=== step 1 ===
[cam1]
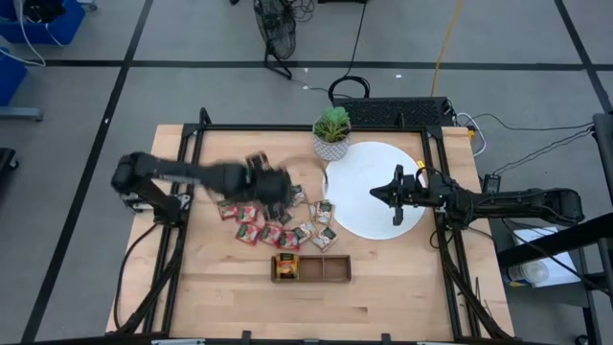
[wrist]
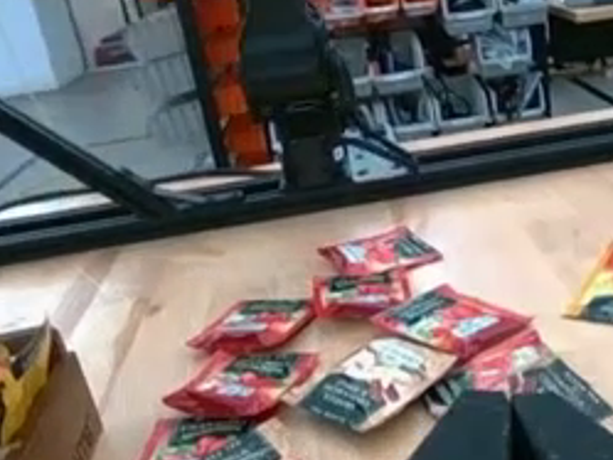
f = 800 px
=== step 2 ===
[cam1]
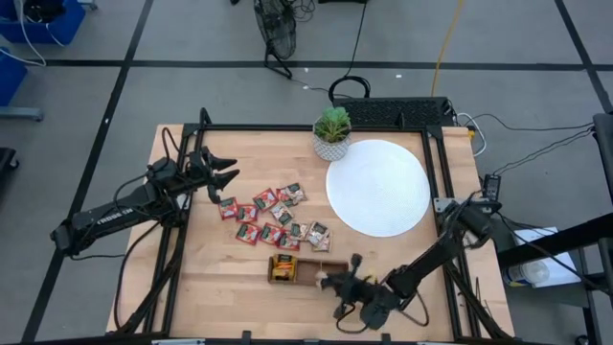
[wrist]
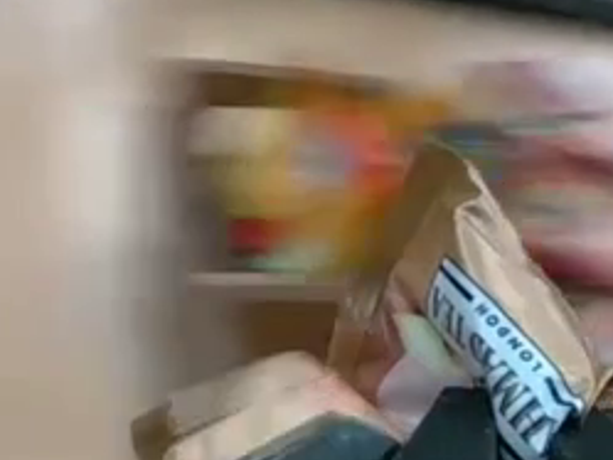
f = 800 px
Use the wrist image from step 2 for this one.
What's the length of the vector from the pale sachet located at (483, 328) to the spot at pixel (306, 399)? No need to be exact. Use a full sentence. The spot at pixel (306, 399) lies at a distance from the pale sachet located at (483, 328) of about 27 mm.
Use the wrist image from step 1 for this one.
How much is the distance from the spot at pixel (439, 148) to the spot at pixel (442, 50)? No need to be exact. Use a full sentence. Going straight from the spot at pixel (439, 148) to the spot at pixel (442, 50) covers 1631 mm.
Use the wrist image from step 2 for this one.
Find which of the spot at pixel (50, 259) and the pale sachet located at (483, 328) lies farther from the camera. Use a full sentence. From the camera's viewpoint, the farther of the spot at pixel (50, 259) and the pale sachet located at (483, 328) is the spot at pixel (50, 259).
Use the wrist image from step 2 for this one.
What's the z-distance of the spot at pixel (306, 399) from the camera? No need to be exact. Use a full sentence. The spot at pixel (306, 399) appears at a camera distance of 109 mm.
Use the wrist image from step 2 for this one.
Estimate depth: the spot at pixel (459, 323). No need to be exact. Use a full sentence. Relative to the camera, the spot at pixel (459, 323) sits at a depth of 100 mm.
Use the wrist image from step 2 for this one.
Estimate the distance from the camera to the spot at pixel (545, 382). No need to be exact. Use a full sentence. In camera coordinates, the spot at pixel (545, 382) has a depth of 91 mm.
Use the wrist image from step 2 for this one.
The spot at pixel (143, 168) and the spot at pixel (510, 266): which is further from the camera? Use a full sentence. Of the spot at pixel (143, 168) and the spot at pixel (510, 266), the one farther from the camera is the spot at pixel (143, 168).
